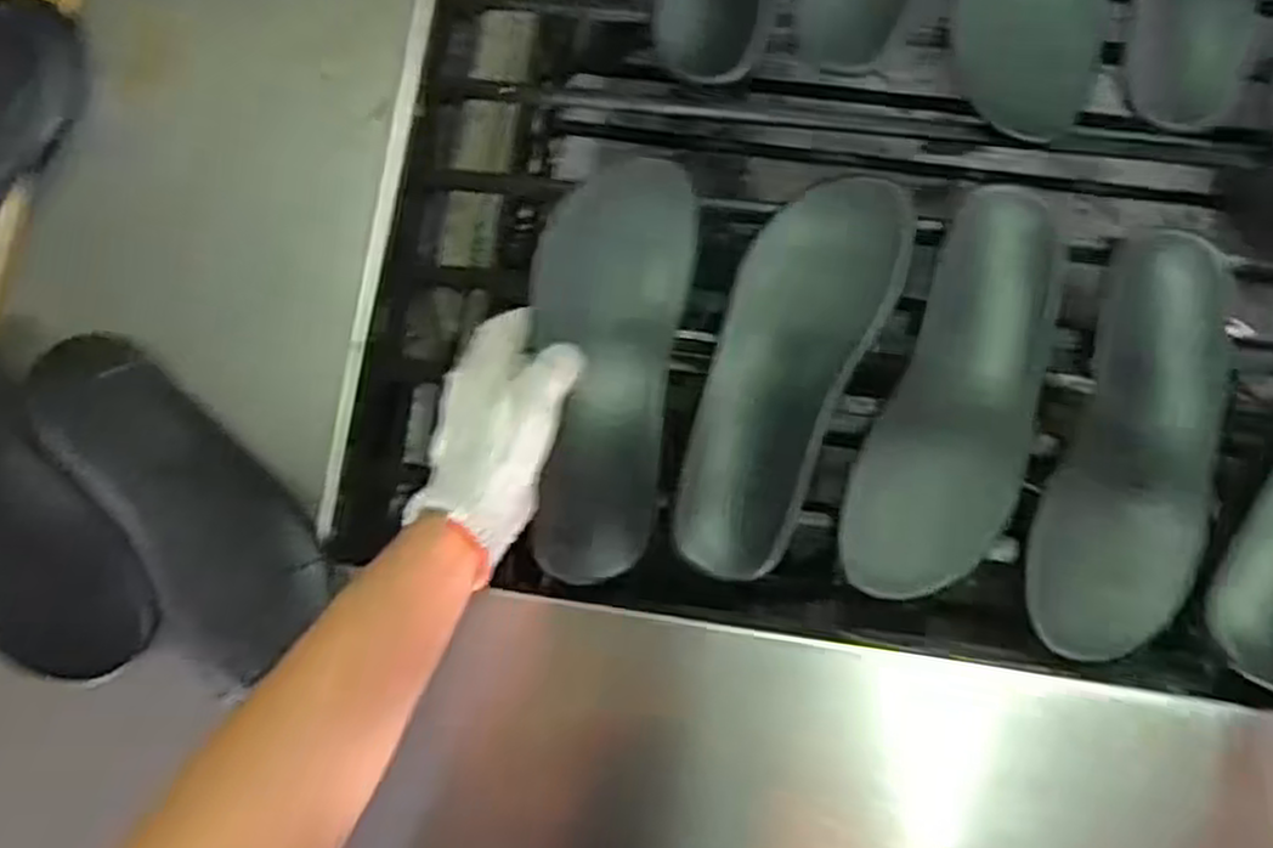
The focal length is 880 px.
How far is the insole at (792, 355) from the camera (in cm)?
52.4
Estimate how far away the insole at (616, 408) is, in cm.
53.1
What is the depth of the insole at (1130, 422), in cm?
50.6
